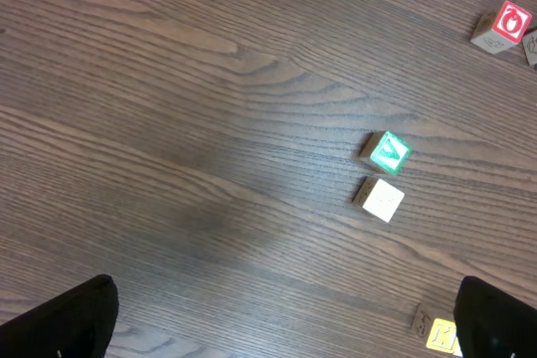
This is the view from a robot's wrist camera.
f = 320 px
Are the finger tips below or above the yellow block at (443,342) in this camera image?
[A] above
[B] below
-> A
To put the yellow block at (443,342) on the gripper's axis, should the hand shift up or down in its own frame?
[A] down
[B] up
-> A
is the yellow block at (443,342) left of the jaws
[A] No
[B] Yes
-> A
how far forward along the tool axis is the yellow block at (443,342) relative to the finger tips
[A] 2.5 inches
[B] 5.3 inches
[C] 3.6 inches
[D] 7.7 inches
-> B
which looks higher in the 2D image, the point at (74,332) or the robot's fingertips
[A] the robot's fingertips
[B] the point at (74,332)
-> A
